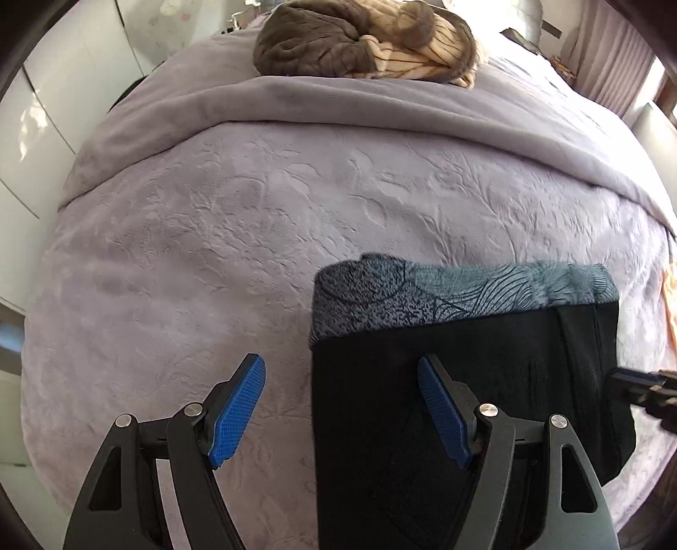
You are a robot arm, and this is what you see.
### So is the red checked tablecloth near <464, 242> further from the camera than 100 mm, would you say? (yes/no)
I can't answer that: there isn't a red checked tablecloth in the photo.

